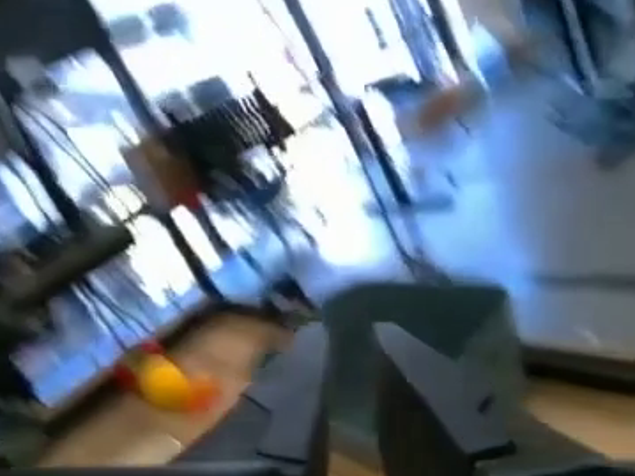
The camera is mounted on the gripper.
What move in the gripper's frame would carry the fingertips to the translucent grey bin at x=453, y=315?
Right by 107 millimeters, down by 152 millimeters, forward by 308 millimeters

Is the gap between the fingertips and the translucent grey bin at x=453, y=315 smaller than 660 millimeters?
Yes

